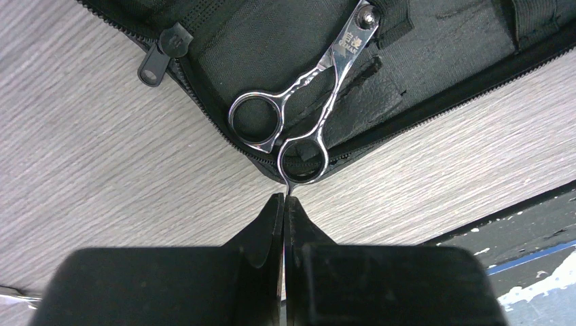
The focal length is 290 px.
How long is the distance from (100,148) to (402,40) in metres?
0.153

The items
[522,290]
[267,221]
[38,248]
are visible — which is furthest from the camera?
[522,290]

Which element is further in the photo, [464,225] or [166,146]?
[464,225]

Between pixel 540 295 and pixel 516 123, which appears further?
pixel 540 295

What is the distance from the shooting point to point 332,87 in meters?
0.131

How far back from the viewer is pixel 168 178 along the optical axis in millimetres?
163

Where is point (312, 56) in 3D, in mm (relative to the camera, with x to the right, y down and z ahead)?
(10, -46, 124)

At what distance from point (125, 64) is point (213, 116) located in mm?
44

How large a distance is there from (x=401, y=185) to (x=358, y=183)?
2.8 cm

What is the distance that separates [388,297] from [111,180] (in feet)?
0.556

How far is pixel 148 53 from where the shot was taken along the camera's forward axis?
11.9 cm

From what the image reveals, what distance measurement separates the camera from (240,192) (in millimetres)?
173

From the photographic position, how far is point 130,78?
131 millimetres

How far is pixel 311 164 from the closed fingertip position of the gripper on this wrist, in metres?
0.024

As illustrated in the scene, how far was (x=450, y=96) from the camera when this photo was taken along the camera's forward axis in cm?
13.6

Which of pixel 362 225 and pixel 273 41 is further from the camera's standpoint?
pixel 362 225

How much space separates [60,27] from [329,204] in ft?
0.518

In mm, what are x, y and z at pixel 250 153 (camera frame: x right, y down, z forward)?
(-18, -5, 143)

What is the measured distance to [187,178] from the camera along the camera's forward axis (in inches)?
6.47

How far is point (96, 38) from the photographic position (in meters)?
0.120

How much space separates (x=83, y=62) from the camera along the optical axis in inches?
4.91

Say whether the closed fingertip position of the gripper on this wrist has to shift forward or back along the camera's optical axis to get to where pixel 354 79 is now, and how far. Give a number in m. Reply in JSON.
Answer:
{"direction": "back", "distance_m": 0.019}

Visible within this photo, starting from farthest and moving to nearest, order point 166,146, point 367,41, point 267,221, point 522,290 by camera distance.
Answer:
1. point 522,290
2. point 166,146
3. point 367,41
4. point 267,221

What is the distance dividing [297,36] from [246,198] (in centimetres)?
9.7

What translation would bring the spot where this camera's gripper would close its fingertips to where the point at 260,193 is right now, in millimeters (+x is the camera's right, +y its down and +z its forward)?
(-13, -1, 26)

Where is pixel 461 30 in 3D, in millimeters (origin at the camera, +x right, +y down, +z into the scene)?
(73, -56, 123)

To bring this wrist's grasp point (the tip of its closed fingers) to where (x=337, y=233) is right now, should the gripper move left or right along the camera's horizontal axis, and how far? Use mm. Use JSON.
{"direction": "right", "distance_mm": 38}
